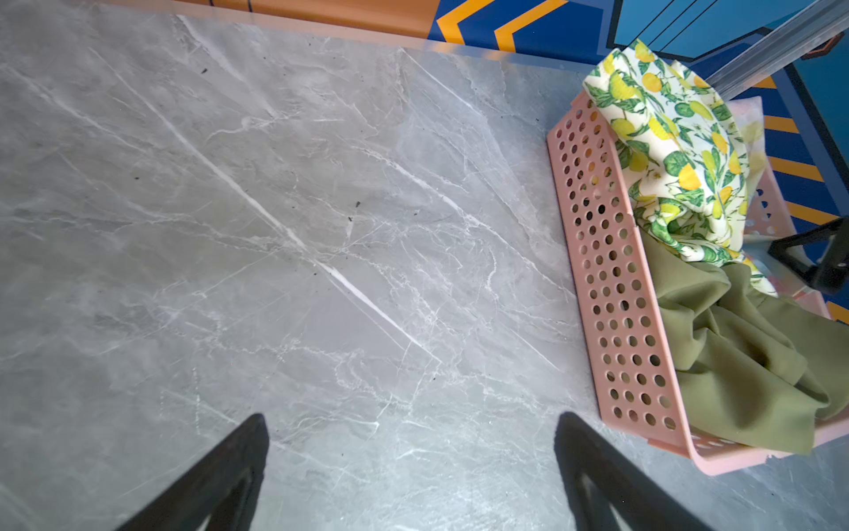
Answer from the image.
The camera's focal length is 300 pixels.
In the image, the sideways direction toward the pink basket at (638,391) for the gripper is right.
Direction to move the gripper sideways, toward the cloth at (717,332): right.
